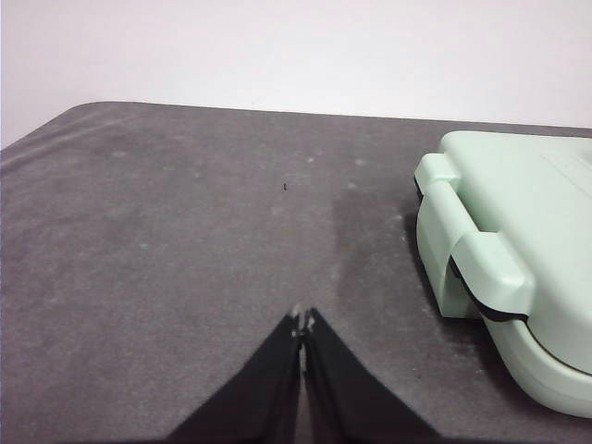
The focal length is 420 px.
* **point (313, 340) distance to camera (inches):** 4
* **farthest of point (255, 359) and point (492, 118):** point (492, 118)
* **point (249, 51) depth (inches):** 26
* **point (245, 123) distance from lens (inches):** 25
